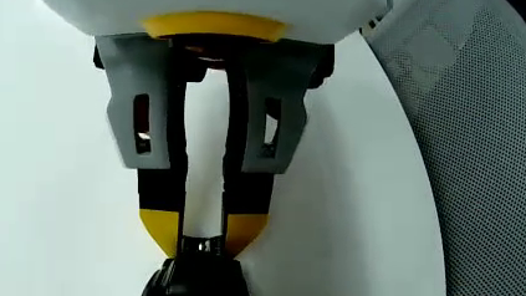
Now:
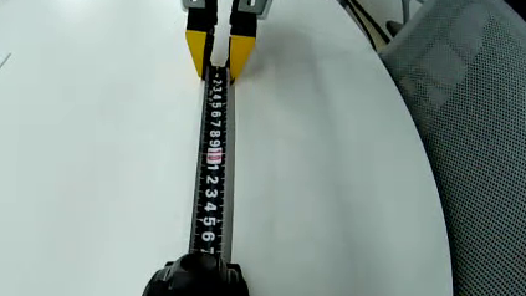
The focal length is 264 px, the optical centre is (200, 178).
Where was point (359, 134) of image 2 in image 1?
[348, 123]
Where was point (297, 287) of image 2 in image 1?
[291, 283]
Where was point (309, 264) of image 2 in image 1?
[301, 259]
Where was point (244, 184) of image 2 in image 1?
hidden
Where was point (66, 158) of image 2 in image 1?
[48, 161]
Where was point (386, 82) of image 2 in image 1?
[373, 68]
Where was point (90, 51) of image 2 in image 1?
[67, 46]
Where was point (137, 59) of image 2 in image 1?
hidden
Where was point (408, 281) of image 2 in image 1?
[400, 271]
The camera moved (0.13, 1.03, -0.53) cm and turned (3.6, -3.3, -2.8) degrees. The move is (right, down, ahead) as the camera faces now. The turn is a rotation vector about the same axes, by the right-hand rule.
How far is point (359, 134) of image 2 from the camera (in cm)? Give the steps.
In image 1: (348, 123)
Lens distortion: too large to triangulate
Depth ≈ 20.2 cm
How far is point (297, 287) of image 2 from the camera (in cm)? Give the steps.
In image 1: (291, 283)
Lens distortion: too large to triangulate
Depth ≈ 15.1 cm
